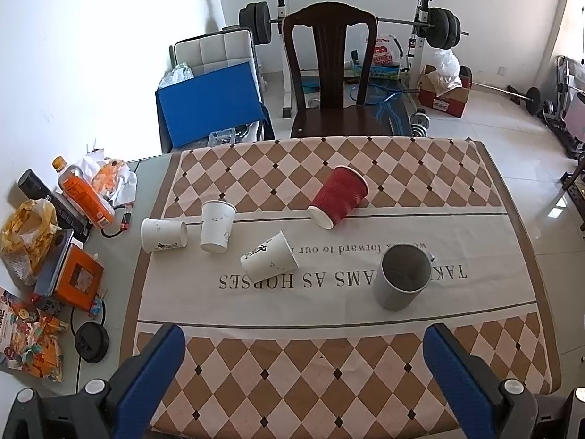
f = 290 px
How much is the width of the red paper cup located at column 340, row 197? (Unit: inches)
3 in, roughly.
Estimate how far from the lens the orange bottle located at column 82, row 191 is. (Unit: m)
Close to 0.52 m.
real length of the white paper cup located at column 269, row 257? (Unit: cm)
Best guess, 9 cm.
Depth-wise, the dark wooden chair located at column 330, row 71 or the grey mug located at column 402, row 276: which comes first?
I'd say the grey mug.
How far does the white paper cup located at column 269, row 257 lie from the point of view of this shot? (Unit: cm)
The camera is 49 cm from the white paper cup located at column 269, row 257.
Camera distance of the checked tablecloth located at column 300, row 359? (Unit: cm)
Estimated at 46 cm.
